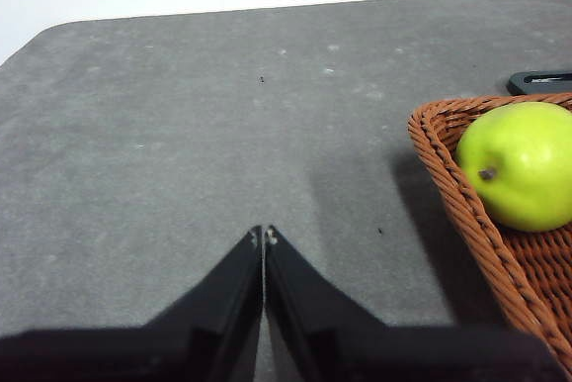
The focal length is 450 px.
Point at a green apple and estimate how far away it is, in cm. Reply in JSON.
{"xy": [514, 153], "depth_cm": 23.3}
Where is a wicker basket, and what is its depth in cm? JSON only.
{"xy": [531, 260], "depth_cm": 24.9}
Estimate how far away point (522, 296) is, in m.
0.179
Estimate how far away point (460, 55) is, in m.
0.528
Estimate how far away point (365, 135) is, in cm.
39.8
